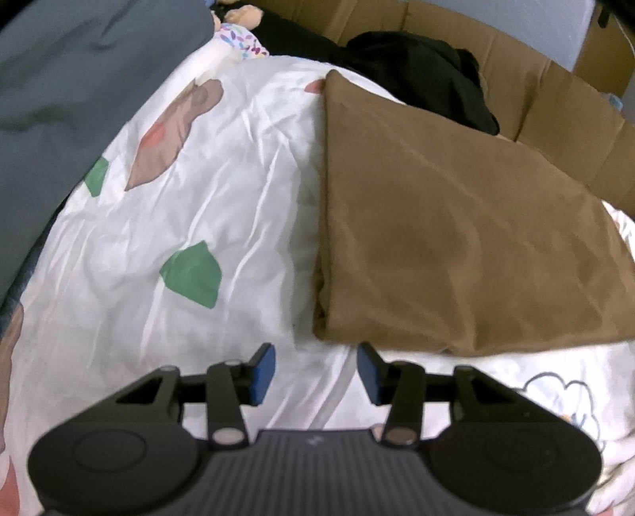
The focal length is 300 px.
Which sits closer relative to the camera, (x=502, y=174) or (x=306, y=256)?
(x=306, y=256)

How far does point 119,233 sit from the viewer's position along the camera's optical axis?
0.24 meters

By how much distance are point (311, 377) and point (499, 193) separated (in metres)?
0.31

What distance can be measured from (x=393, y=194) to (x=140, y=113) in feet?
1.00

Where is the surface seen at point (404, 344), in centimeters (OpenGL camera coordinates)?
(5.9, -4.3, -18.6)

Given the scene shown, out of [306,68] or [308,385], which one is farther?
[306,68]

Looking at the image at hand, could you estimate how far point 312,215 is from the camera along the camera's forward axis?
0.868ft

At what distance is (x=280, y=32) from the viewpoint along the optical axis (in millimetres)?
423

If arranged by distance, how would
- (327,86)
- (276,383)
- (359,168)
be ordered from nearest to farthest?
(276,383) < (359,168) < (327,86)

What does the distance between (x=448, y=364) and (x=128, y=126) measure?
0.41 m

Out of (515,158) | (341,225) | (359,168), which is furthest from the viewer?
(515,158)

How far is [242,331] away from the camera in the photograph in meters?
0.20

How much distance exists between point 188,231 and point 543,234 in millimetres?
406

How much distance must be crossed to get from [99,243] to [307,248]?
0.685 feet

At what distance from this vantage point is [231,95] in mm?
290

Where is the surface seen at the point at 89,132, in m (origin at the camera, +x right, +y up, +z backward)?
(-0.243, 0.158, -0.216)

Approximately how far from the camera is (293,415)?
0.18m

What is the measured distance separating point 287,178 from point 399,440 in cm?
26.6

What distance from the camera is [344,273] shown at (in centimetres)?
19.6

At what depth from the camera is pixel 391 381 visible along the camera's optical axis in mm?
103

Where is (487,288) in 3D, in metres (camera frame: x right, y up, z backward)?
(0.153, -0.008, -0.228)

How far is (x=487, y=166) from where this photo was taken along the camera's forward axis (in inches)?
12.85
